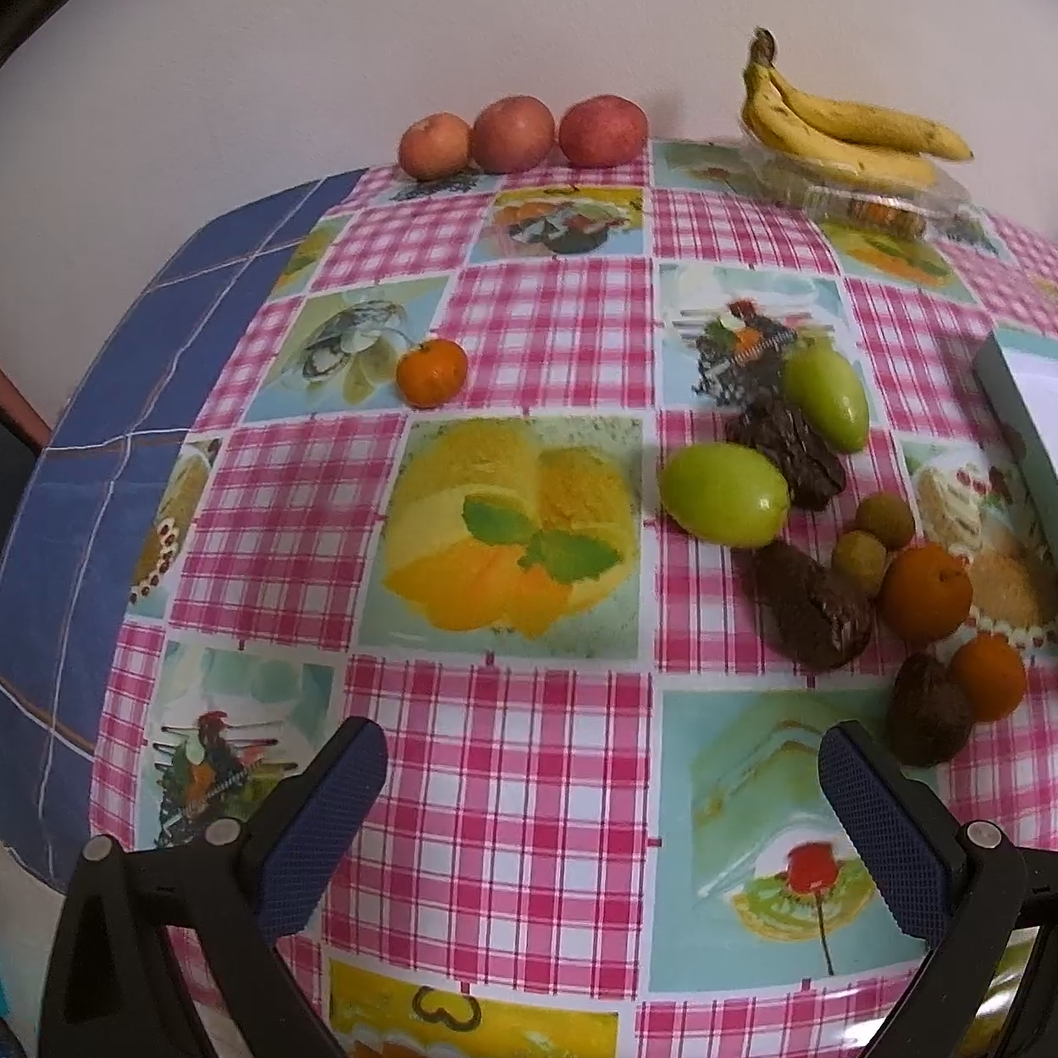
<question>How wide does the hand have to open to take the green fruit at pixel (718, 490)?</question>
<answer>Looks like 5.0 centimetres.</answer>
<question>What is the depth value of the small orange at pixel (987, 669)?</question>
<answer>Roughly 15.4 centimetres.</answer>
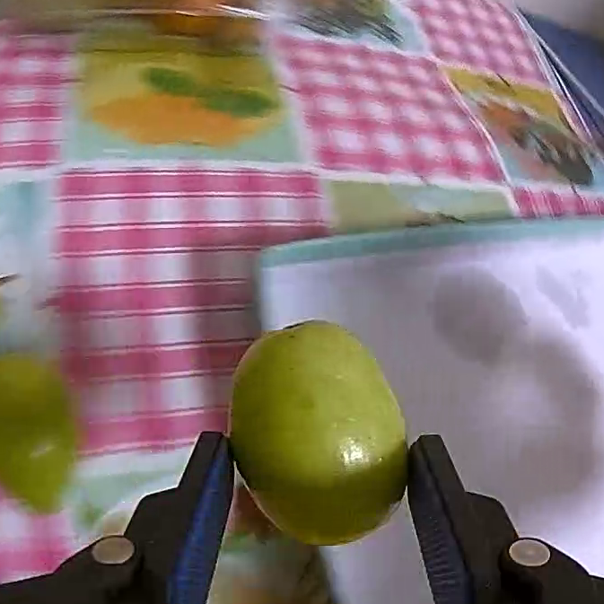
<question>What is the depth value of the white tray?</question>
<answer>Roughly 26.8 centimetres.</answer>
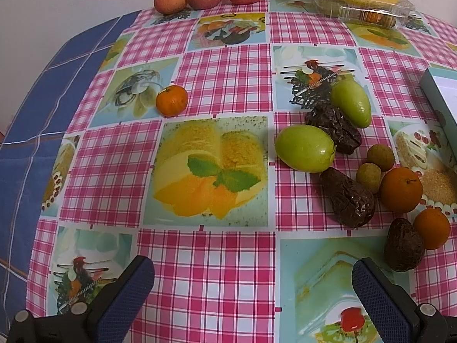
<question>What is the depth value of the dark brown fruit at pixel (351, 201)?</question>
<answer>Roughly 16.5 centimetres.</answer>
